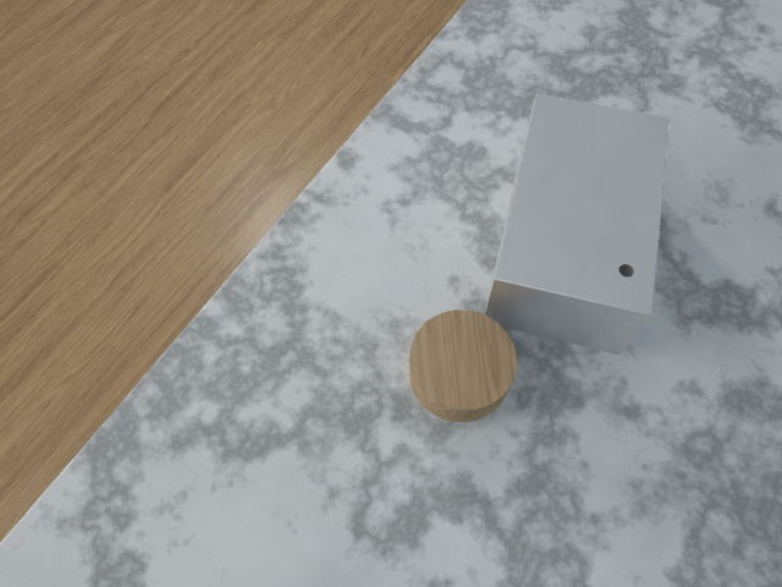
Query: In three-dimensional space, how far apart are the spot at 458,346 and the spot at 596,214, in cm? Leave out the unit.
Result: 9.6
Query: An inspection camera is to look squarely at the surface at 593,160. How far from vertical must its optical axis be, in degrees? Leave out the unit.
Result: 0
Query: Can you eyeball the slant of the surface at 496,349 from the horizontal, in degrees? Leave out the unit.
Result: 0
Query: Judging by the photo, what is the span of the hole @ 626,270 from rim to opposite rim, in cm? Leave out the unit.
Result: 0.7
